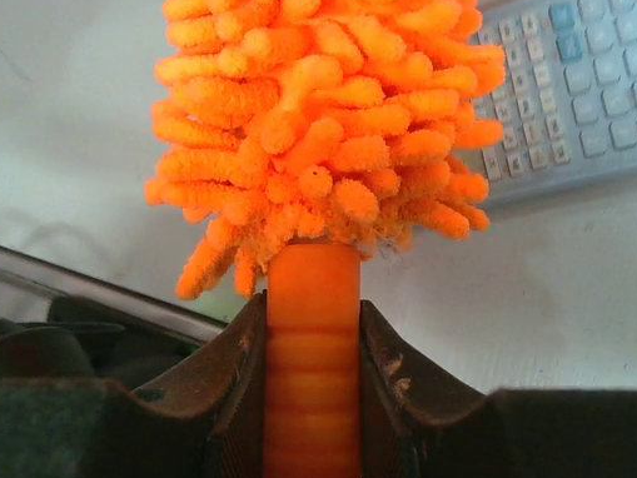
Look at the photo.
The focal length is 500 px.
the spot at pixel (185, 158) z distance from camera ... 118 mm.
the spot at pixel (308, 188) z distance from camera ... 111 mm.
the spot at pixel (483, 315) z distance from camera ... 219 mm.
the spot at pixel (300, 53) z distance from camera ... 115 mm.
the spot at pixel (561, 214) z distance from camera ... 209 mm.
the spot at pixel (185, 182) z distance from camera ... 122 mm.
